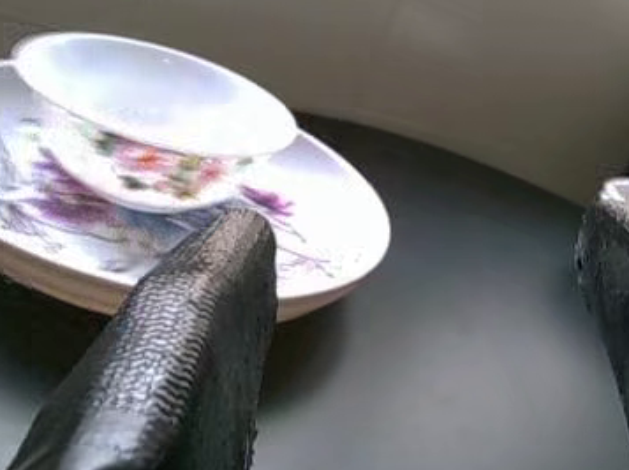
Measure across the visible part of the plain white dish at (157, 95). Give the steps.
Actual span ≈ 13.2 cm
Endpoints: (14, 60), (296, 130)
Span in the image = √((296 - 14)² + (130 - 60)²) = 291 px
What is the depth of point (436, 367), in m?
0.37
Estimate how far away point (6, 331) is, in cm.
25.6
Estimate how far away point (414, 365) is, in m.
0.36
